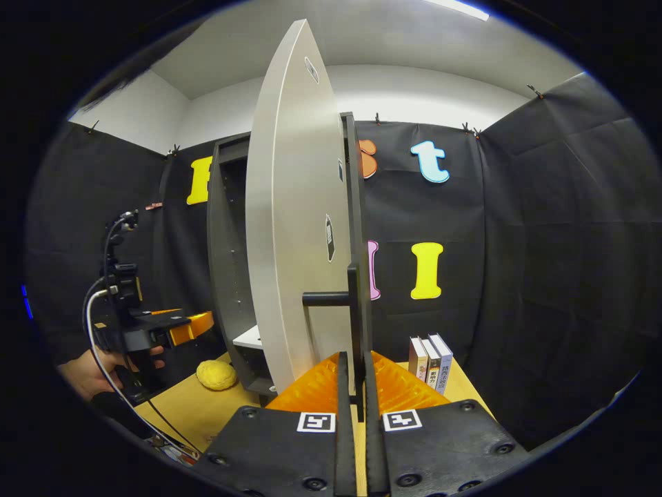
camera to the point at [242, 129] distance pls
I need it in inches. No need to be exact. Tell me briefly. The point at [242, 129] is at a depth of 40 in.
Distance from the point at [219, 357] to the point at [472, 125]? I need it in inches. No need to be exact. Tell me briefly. The point at [219, 357] lies at a distance from the point at [472, 125] of about 80 in.
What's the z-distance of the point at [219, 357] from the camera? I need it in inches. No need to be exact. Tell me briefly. The z-distance from the camera to the point at [219, 357] is 36 in.
